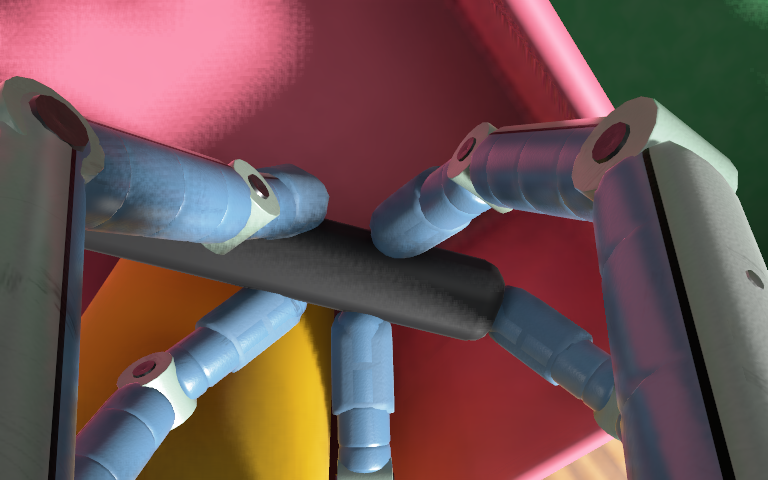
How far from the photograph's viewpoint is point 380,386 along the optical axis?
0.534 ft

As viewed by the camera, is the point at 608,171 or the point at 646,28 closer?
the point at 608,171

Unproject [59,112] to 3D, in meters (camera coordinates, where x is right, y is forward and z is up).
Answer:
(-0.037, 0.079, 0.014)

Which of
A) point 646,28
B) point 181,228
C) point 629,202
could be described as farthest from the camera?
point 646,28

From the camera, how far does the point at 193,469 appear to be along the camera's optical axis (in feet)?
0.535

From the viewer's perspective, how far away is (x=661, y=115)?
80mm

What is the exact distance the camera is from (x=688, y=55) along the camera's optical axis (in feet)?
3.521

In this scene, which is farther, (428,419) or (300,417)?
(428,419)

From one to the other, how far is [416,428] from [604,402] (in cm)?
11.0

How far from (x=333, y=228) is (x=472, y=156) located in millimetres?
47

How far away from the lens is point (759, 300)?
0.200 feet

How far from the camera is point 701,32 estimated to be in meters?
1.060

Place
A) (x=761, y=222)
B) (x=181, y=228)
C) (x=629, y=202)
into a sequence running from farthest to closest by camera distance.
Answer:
(x=761, y=222)
(x=181, y=228)
(x=629, y=202)

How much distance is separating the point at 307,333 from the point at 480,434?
7.0 centimetres

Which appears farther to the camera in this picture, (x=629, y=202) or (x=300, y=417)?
(x=300, y=417)

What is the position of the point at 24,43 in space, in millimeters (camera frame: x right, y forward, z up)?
(-150, 292, 82)

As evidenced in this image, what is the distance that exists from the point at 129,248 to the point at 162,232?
6.0 cm

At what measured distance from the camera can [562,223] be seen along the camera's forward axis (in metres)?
0.295

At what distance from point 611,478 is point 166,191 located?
393mm

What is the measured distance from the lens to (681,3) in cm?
104.0

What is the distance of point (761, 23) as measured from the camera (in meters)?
1.058

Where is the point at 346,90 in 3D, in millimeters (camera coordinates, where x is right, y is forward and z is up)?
(-16, 307, 65)

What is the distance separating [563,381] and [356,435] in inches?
1.92
